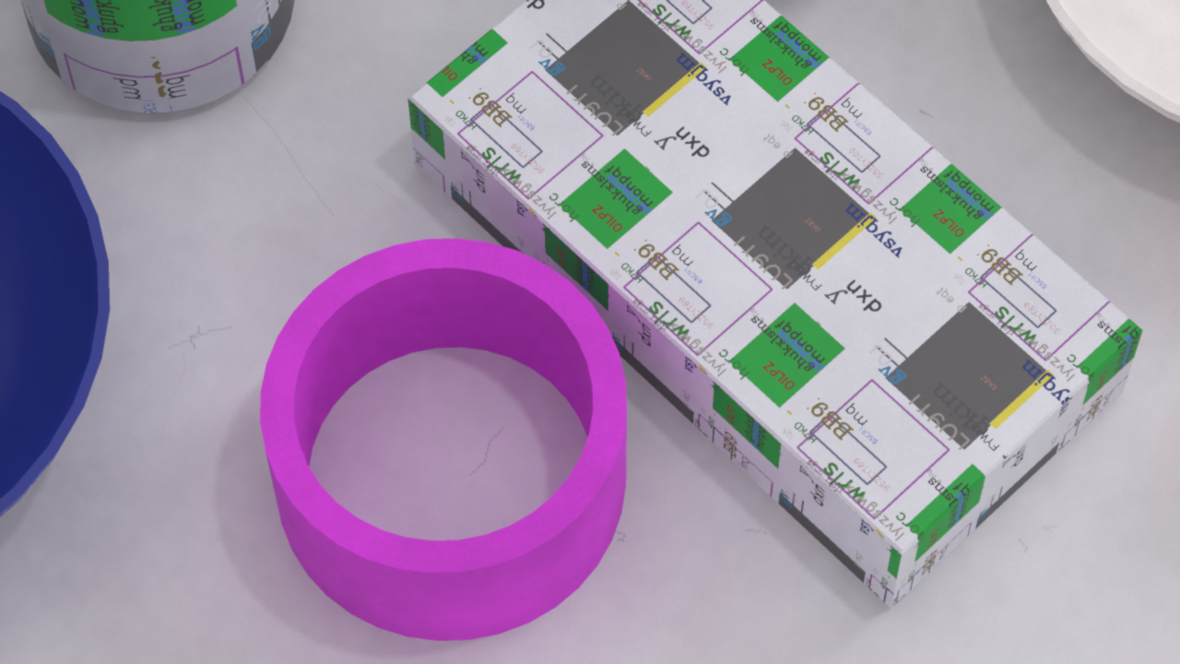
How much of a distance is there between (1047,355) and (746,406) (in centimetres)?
7.9

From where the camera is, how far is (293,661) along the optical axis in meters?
0.905

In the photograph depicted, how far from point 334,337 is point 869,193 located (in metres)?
0.146

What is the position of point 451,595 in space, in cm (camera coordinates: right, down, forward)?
(-3.5, 6.6, 87.8)

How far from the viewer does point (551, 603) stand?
907mm

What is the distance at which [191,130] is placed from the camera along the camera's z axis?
0.973 metres

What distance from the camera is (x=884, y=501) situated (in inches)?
34.72

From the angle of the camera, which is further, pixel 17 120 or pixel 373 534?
pixel 17 120

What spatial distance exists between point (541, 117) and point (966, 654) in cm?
18.1

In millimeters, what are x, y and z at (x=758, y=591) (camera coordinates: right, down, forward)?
(44, 68, 913)

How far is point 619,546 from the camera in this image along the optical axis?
0.919 m

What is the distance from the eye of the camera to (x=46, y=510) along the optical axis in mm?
924

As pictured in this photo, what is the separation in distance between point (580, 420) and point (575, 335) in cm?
4.8

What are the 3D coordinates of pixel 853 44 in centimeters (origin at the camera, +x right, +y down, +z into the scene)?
(7.4, -8.1, 98.4)

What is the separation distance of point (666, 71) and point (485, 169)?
0.185 feet

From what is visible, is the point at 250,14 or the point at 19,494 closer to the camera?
the point at 19,494

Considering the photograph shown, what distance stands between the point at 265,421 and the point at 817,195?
0.519 feet

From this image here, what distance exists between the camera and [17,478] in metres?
0.897

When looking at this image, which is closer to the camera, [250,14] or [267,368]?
[267,368]

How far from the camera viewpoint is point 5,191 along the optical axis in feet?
3.082

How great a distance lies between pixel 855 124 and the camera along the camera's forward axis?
3.047 ft
